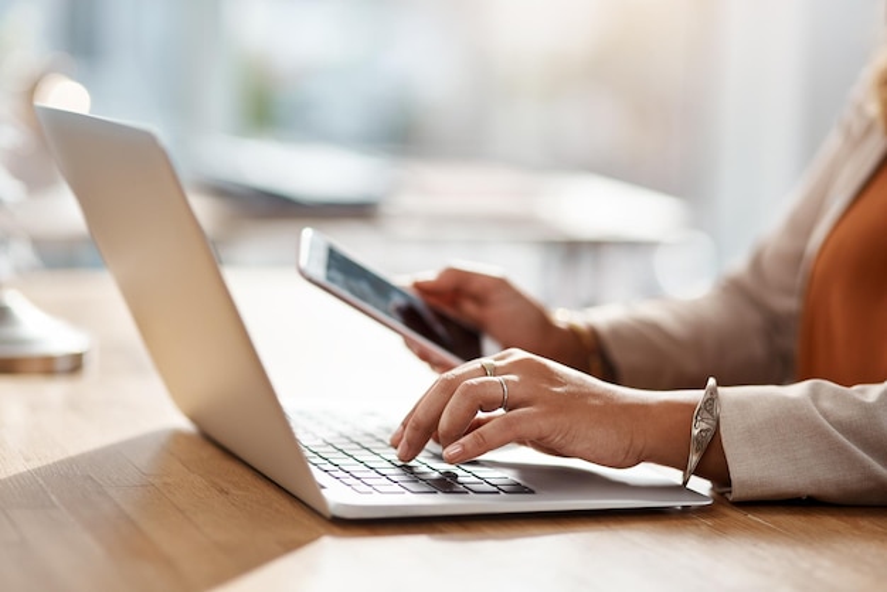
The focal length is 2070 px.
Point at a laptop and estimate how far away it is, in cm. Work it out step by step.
Location: (240, 378)
Edge pixels: (36, 106), (704, 503)
Apparent span = sqrt((704 - 36)**2 + (503 - 106)**2) = 777 px
True span ~ 40.5 cm
Distance from the camera = focal length * true span / apparent span = 2070 * 40.5 / 777 = 107.9 cm
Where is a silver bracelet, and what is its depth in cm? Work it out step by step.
Location: (703, 427)
Edge pixels: (685, 486), (714, 380)
Apparent span = sqrt((714 - 685)**2 + (486 - 380)**2) = 110 px
True span ~ 5.8 cm
Distance from the camera = focal length * true span / apparent span = 2070 * 5.8 / 110 = 109.1 cm
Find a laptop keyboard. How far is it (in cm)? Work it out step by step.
Location: (384, 468)
Edge pixels: (299, 442), (529, 493)
Apparent span = sqrt((529 - 299)**2 + (493 - 442)**2) = 236 px
True span ~ 12.4 cm
Distance from the camera = focal length * true span / apparent span = 2070 * 12.4 / 236 = 108.8 cm
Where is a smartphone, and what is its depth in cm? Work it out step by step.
Location: (386, 299)
Edge pixels: (299, 247), (479, 356)
Apparent span = sqrt((479 - 299)**2 + (356 - 247)**2) = 210 px
True span ~ 12.7 cm
Distance from the camera = focal length * true span / apparent span = 2070 * 12.7 / 210 = 125.2 cm
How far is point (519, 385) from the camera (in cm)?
107.7
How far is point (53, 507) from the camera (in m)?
1.031
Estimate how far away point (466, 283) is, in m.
1.431
